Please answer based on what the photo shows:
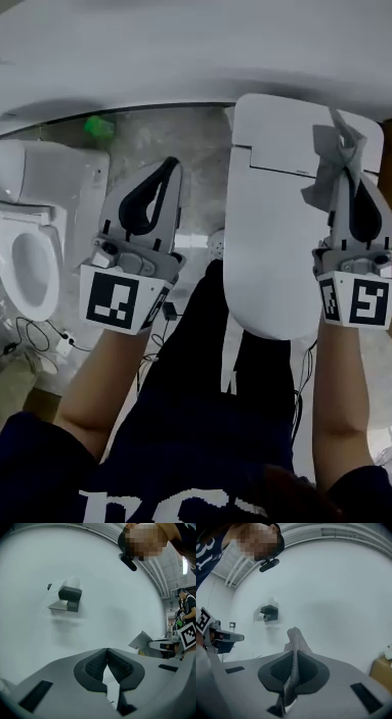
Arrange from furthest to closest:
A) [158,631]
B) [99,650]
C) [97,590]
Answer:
[158,631] → [97,590] → [99,650]

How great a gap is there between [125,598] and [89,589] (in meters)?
0.361

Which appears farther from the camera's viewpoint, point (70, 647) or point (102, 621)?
point (102, 621)

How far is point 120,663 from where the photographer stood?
0.066 metres

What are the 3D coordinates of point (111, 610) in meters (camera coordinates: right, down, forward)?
(0.105, -0.088, 0.450)

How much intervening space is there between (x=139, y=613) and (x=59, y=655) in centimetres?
85.3

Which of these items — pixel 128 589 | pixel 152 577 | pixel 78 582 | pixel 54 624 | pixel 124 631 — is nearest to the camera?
pixel 54 624

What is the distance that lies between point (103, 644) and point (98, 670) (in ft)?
1.155

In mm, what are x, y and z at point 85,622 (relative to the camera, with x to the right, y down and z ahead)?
(-85, 9, 383)

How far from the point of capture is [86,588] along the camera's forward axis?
387 millimetres

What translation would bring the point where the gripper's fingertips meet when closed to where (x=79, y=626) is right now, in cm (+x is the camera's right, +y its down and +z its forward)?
(-14.5, -1.6, 26.2)

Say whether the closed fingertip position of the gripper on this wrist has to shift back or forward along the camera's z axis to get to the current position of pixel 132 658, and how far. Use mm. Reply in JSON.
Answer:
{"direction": "back", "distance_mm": 48}

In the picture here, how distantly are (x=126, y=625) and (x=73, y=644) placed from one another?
0.470 metres

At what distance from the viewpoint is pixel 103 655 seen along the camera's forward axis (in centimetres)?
9.3

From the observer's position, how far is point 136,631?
54.9cm

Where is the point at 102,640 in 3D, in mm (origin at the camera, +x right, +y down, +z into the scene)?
(27, 146, 414)

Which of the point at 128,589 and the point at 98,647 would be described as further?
the point at 128,589

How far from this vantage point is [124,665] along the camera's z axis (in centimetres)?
5.8

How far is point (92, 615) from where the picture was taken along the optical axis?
1.317ft

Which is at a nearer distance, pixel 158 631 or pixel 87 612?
pixel 87 612

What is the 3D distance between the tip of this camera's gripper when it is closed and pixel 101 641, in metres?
0.320

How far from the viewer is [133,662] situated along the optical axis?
0.171 ft

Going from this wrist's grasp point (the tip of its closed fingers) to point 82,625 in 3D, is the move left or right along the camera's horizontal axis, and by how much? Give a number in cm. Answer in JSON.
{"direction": "left", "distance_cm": 12.9}

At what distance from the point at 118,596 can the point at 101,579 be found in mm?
220

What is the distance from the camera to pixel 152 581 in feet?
3.749

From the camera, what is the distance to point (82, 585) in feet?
1.235

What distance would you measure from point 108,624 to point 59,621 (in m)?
0.332
